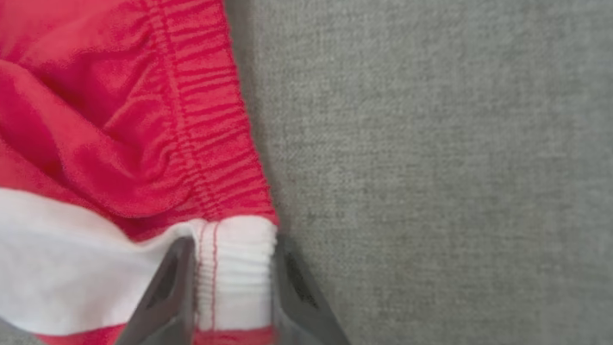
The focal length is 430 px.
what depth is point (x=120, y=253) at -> 9.0 cm
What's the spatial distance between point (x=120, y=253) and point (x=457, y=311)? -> 7.2 cm
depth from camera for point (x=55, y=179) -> 10.2 cm
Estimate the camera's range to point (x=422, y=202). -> 8.9 cm
